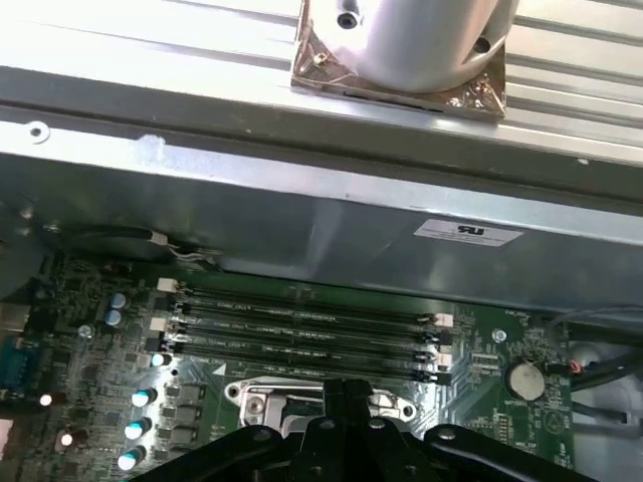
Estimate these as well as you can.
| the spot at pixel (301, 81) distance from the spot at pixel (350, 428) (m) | 0.24 |
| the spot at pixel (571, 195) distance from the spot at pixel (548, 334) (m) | 0.18 |
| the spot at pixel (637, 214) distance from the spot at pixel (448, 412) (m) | 0.16 |
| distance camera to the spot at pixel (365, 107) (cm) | 29 |
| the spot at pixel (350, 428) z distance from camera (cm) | 11 |
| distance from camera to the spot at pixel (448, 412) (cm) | 22 |
